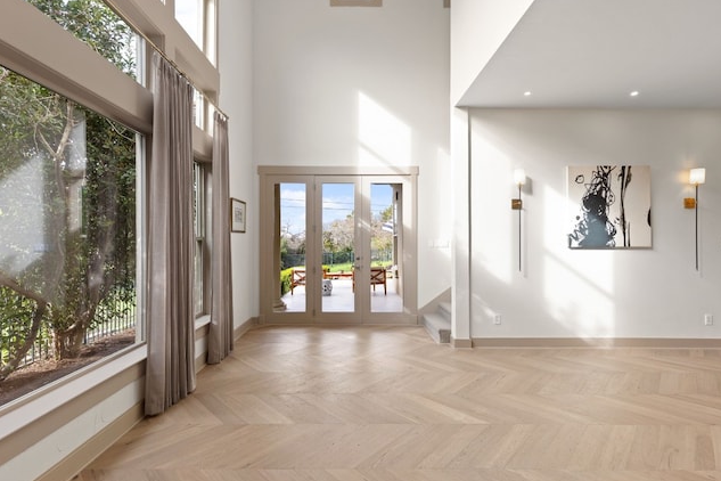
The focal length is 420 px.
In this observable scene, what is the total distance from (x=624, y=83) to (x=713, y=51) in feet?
2.73

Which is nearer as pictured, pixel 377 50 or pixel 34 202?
pixel 34 202

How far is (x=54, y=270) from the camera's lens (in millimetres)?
2425

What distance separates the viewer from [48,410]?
2.13 metres

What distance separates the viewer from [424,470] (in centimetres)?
243

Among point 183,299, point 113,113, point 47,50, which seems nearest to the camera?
point 47,50

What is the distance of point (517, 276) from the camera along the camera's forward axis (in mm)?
5144

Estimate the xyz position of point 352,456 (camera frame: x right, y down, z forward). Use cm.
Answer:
(-5, 132, 258)

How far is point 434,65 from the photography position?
6.67 m

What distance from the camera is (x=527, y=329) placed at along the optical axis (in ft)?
16.9

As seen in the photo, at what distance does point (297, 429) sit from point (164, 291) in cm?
140

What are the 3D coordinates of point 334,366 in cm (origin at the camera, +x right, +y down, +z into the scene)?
(-27, 131, 440)

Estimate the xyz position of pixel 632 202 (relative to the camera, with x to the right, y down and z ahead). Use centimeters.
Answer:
(326, -46, 505)

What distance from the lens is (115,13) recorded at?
9.31 feet

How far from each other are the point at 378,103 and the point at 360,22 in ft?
4.34

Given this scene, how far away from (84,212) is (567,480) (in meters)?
3.31

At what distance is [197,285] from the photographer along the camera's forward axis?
4.72 m

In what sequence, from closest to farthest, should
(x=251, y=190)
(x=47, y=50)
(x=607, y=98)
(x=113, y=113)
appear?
(x=47, y=50), (x=113, y=113), (x=607, y=98), (x=251, y=190)

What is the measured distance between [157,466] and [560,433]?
2.58 meters

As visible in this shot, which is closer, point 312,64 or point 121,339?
point 121,339

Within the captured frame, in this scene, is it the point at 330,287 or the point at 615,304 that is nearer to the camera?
the point at 615,304

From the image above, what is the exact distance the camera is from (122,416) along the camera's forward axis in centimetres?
283

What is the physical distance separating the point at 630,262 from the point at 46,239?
18.7 feet
